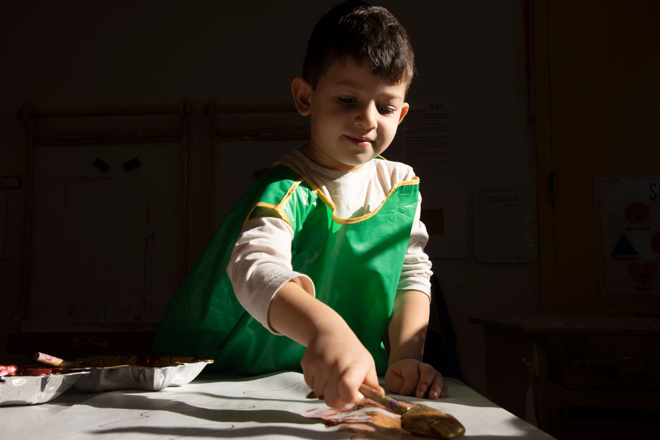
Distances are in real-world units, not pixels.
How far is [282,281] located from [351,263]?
0.24m

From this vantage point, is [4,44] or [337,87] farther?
[4,44]

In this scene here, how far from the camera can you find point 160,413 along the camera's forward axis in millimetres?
486

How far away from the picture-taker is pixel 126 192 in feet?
6.36

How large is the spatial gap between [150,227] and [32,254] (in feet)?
1.39

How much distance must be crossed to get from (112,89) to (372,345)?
1.65 m

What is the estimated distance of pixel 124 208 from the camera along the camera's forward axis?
6.35 feet

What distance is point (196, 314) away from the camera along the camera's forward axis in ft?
2.47

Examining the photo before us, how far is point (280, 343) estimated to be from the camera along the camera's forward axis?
0.74 meters

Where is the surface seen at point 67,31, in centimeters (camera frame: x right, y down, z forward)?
(-99, -71, 202)

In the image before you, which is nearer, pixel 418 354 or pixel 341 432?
pixel 341 432

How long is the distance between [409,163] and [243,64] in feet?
2.35

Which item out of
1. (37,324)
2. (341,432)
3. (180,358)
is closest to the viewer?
(341,432)

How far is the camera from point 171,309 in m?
0.77

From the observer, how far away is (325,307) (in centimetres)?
50

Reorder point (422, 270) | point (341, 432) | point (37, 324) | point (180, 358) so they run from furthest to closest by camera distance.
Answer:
point (37, 324)
point (422, 270)
point (180, 358)
point (341, 432)

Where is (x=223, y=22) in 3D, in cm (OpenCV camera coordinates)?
(-40, -74, 200)

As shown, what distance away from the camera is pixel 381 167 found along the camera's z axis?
83 cm

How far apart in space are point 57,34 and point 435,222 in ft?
5.16

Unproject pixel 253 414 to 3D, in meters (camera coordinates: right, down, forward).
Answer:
(-0.07, 0.18, 0.48)

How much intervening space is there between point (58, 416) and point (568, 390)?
1.17 metres

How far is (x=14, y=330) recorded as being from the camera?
1.82 m

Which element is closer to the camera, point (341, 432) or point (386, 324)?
point (341, 432)
